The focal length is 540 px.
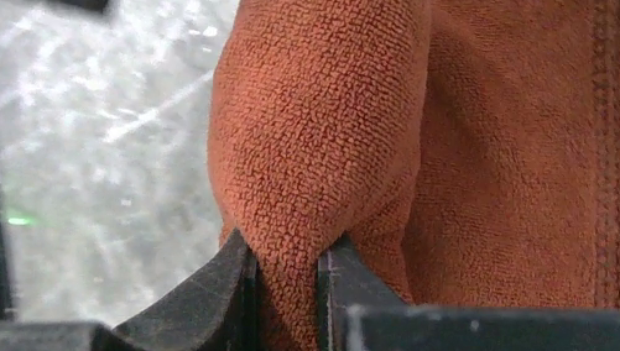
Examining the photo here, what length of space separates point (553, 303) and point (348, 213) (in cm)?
7.6

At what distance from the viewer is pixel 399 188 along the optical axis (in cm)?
12.4

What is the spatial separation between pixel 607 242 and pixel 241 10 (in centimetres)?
11.4

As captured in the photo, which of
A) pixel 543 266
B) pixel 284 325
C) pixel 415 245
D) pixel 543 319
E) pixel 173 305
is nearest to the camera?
pixel 543 319

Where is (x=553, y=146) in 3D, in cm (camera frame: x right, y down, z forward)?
(7.3, -0.9, 15.8)

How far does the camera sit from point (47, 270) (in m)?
0.326

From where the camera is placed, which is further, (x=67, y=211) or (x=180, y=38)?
(x=67, y=211)

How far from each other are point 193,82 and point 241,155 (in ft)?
0.580

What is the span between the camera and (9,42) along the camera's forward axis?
430 mm

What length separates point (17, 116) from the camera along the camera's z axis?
39.2 cm

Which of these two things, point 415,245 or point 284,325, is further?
point 415,245

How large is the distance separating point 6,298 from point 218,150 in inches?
11.56

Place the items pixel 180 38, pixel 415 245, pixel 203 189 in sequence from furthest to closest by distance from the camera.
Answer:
pixel 180 38, pixel 203 189, pixel 415 245

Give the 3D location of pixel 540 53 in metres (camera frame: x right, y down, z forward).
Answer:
(0.072, -0.038, 0.166)

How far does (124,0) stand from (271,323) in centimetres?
29.0

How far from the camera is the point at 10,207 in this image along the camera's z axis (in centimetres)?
37.0

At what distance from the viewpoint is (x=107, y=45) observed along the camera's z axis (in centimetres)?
33.8

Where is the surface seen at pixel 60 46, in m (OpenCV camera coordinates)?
(-0.175, -0.090, 0.376)

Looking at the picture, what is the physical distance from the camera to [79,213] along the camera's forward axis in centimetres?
31.7

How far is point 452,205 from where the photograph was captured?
170 mm

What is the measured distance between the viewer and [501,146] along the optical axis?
0.541ft

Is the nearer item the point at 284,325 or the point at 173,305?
the point at 173,305

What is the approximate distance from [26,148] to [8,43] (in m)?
0.113
